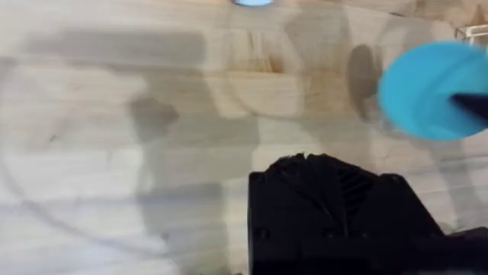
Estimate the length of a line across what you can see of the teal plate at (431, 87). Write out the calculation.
Real size ~ 11.1 cm
Edge pixels: (432, 43), (432, 139)
Size in the image = 139 - 43 = 96 px
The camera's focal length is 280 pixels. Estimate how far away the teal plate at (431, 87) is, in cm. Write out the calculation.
Distance = focal length * real size / size in the image = 280 * 11.1 / 96 = 32.4 cm
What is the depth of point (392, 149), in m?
0.442
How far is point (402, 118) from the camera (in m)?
0.332
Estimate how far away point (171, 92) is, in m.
0.302
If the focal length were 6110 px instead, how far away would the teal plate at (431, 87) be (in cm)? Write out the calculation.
Distance = focal length * real size / size in the image = 6110 * 11.1 / 96 = 706.5 cm
